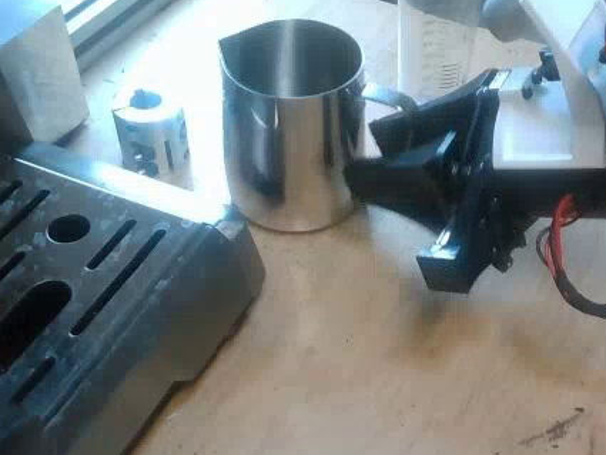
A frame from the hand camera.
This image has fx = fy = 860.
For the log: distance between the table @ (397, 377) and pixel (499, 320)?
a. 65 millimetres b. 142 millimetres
a. 65 millimetres
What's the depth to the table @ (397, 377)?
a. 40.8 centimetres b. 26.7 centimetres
a. 40.8 centimetres
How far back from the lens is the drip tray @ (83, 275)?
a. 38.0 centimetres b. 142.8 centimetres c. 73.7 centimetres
a. 38.0 centimetres
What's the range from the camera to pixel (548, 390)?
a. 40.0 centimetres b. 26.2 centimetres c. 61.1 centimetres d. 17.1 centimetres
a. 40.0 centimetres
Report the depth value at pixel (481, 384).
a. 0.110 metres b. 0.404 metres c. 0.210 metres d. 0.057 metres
b. 0.404 metres
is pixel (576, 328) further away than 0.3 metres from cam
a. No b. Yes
b. Yes
